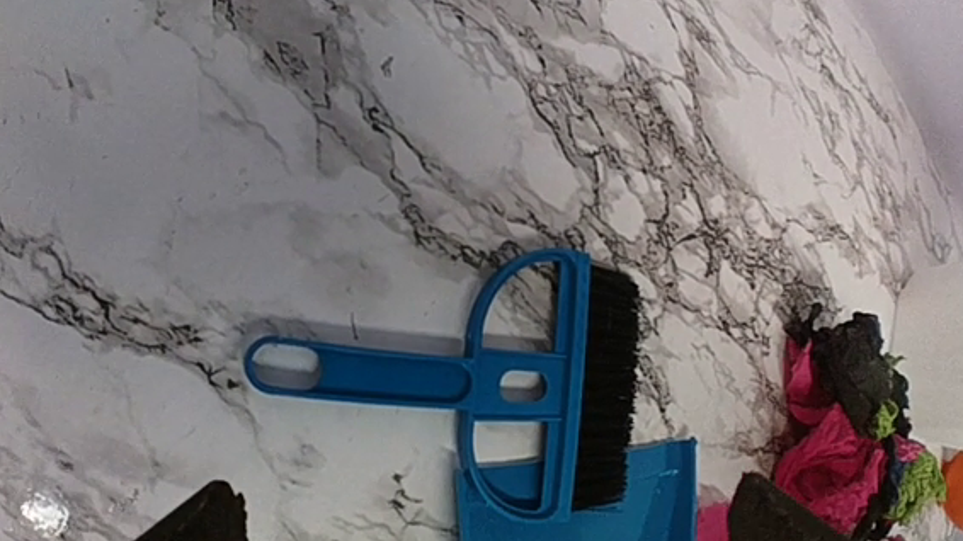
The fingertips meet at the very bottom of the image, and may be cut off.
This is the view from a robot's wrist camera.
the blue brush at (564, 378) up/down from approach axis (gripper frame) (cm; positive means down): 6
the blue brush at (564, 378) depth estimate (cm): 21
